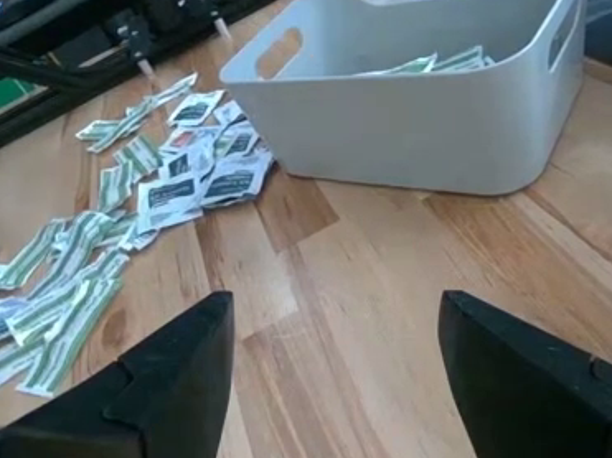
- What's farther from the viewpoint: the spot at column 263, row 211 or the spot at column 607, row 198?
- The more distant is the spot at column 263, row 211.
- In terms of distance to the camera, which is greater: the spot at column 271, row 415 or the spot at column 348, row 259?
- The spot at column 348, row 259 is farther.
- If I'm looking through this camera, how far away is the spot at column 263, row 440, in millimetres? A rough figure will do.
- Somewhere near 234 millimeters.
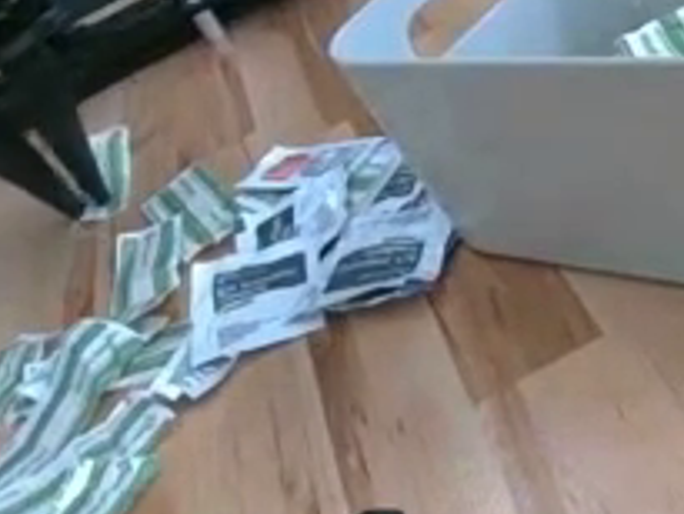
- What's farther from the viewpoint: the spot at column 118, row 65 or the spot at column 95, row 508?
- The more distant is the spot at column 118, row 65.
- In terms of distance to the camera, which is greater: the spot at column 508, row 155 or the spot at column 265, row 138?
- The spot at column 265, row 138 is farther.
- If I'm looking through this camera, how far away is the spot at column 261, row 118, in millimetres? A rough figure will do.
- Somewhere near 563 millimeters.
